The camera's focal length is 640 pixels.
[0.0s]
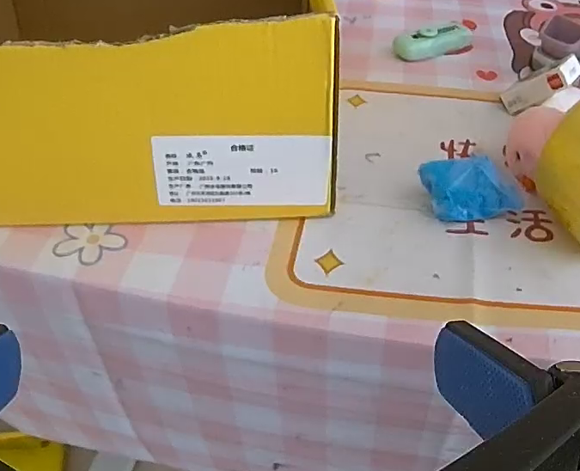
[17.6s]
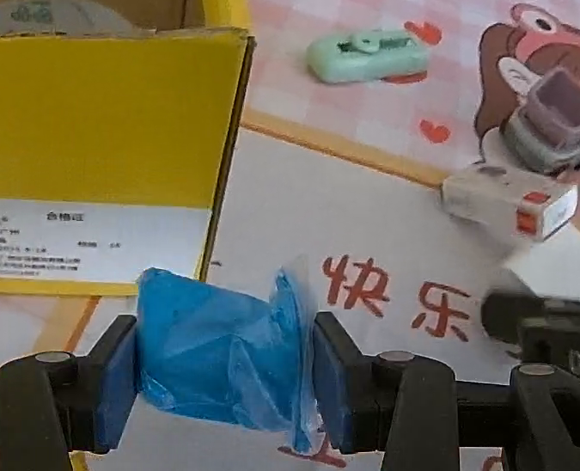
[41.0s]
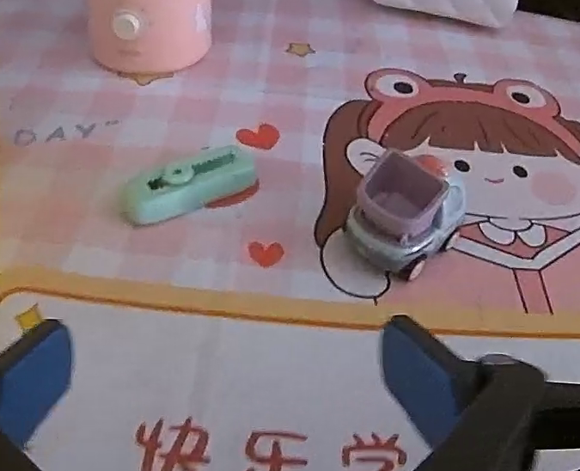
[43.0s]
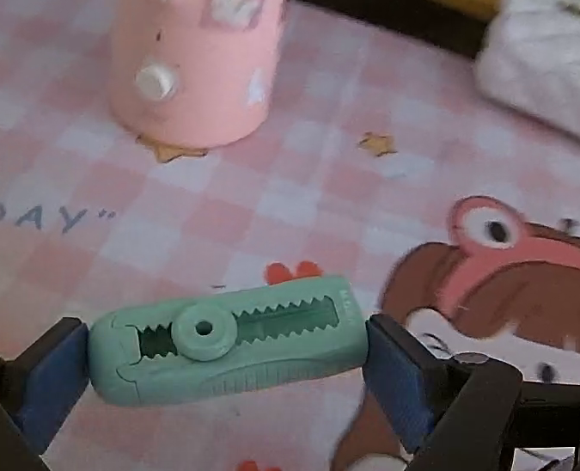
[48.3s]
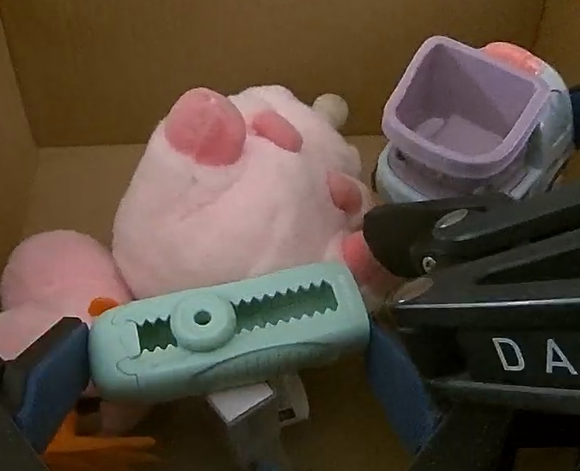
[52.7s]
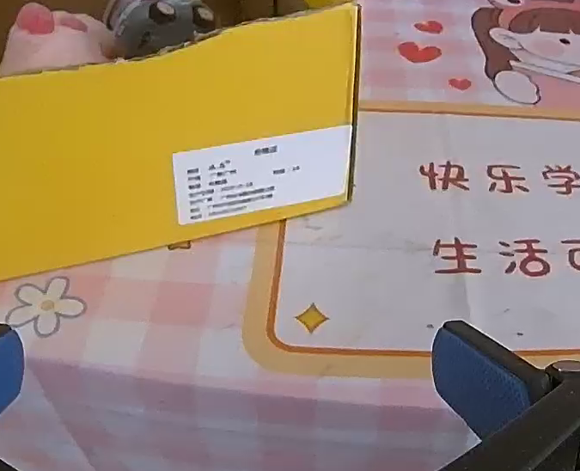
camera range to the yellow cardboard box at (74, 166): 0.27 m.
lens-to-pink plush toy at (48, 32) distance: 0.34 m.
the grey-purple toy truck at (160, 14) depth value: 0.33 m.
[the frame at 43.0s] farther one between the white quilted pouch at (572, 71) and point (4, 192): The white quilted pouch at (572, 71).
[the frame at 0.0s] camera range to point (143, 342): 0.33 m.
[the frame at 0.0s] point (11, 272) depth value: 0.32 m.
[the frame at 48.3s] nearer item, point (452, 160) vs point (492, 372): Point (492, 372).
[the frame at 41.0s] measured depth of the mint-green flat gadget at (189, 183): 0.31 m.
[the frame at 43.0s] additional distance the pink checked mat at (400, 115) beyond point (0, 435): 0.29 m.
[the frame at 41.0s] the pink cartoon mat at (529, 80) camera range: 0.44 m.
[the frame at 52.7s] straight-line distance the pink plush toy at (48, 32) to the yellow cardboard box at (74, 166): 0.11 m.
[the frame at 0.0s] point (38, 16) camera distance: 0.46 m.
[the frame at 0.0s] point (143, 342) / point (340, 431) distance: 0.12 m.
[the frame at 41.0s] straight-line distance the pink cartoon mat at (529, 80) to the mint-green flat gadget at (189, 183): 0.28 m.
